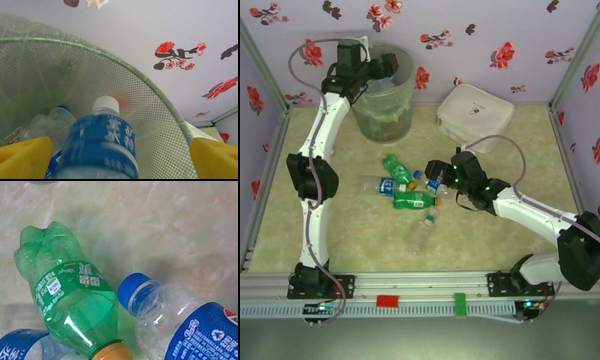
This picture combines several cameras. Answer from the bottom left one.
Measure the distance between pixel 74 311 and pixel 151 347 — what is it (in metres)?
0.070

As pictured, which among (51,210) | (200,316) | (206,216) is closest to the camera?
(200,316)

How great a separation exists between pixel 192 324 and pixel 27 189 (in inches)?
12.68

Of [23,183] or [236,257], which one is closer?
[236,257]

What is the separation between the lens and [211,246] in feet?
0.795

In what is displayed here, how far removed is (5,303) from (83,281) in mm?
176

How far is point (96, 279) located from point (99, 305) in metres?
0.027

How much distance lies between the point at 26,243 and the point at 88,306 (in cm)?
9.3

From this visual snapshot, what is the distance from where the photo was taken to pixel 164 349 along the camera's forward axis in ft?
0.616

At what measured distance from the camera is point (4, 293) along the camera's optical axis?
39.4 cm

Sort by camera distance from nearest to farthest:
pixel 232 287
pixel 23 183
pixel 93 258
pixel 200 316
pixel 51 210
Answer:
pixel 200 316, pixel 232 287, pixel 93 258, pixel 51 210, pixel 23 183

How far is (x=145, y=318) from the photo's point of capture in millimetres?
206

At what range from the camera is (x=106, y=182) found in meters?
0.333

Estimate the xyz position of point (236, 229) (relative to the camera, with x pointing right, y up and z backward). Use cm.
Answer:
(9.0, 3.1, -23.3)

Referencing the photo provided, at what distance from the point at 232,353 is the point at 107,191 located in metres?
0.221

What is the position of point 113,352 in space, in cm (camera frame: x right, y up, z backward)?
(-0.3, -5.8, -22.5)

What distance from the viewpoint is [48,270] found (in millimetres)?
262

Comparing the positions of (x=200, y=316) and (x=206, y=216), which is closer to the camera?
(x=200, y=316)

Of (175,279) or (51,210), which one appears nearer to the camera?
(175,279)

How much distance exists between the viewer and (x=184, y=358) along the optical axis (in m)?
0.176

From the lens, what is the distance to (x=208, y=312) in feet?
0.598

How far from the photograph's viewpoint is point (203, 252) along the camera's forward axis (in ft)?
0.804

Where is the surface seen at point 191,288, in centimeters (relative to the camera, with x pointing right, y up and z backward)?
(5.7, -1.4, -24.4)
